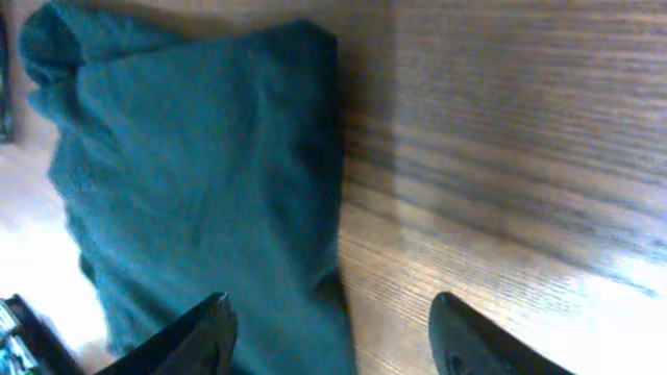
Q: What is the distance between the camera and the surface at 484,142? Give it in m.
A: 0.108 m
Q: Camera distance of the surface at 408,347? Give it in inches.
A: 5.3 in
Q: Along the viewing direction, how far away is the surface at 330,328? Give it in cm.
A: 15.1 cm
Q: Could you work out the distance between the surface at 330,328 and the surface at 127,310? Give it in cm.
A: 18.3 cm
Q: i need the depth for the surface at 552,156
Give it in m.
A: 0.098 m
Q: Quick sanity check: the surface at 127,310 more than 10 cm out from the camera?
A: Yes
